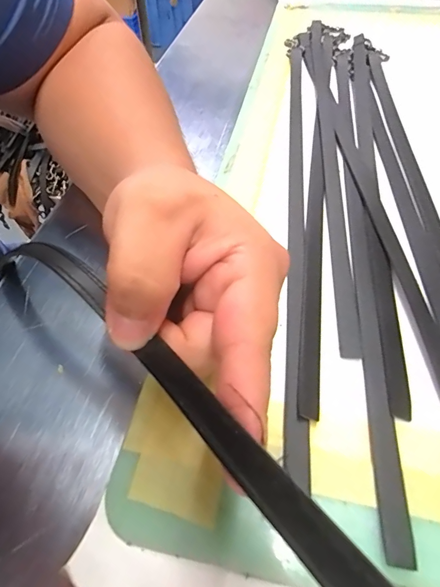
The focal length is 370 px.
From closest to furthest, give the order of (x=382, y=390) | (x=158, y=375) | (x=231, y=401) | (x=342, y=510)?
(x=231, y=401) → (x=158, y=375) → (x=342, y=510) → (x=382, y=390)

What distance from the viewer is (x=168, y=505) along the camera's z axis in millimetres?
164

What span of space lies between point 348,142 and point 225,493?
0.296 m

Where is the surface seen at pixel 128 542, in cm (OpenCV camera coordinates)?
(-3.9, 10.5, 15.7)

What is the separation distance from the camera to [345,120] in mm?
348

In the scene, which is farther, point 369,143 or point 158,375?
point 369,143

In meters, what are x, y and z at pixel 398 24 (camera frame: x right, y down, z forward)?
(0.253, -0.380, 0.524)

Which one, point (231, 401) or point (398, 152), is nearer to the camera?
point (231, 401)

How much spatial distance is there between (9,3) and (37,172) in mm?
558

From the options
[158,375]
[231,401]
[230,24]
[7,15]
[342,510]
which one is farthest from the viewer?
[230,24]

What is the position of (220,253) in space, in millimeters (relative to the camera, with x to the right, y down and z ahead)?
(0, -16, 147)

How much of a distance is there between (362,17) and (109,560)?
2.250 ft

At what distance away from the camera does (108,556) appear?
0.505ft

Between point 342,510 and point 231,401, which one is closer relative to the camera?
point 231,401

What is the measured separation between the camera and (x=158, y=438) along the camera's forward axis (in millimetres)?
181

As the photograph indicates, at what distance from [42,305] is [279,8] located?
0.579 meters

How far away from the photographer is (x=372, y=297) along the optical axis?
0.741 feet

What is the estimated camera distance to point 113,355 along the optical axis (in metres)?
0.273

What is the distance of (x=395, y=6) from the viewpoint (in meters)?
0.535

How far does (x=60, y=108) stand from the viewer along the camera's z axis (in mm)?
262

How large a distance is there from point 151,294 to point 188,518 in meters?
0.102

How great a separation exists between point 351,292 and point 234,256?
0.380 ft

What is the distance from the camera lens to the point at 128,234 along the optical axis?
0.440 feet
